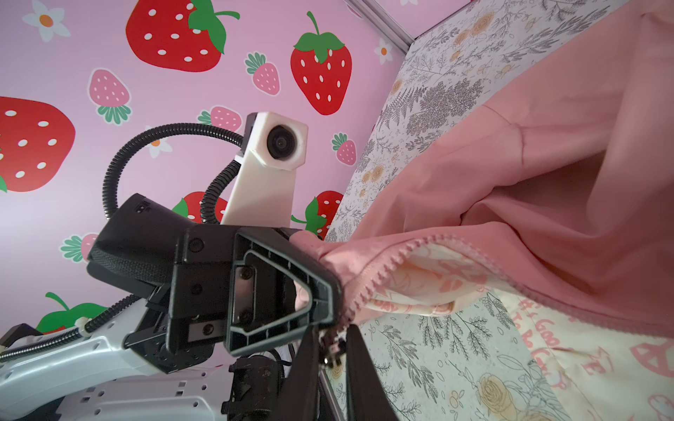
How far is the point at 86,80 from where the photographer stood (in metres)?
0.460

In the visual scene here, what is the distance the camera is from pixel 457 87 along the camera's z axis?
1.332ft

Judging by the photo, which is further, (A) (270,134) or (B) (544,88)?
(B) (544,88)

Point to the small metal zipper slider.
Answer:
(329, 352)

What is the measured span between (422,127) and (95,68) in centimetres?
64.6

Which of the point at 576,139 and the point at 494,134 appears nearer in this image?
the point at 576,139

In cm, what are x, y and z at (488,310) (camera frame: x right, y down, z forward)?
(15.7, 9.9, 23.9)

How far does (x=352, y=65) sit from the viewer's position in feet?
2.115

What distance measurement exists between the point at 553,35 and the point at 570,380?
351 mm

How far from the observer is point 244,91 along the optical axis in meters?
0.562

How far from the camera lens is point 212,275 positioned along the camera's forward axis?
0.441 feet

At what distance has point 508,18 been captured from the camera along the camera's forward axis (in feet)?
1.199

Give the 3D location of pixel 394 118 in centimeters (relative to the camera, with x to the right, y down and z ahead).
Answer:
(14.3, -19.2, 55.0)

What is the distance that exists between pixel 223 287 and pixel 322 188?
1.788 ft

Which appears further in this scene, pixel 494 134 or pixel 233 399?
pixel 233 399

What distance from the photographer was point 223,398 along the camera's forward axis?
32.2 centimetres

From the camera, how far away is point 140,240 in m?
0.178

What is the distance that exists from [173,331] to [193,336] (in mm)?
11
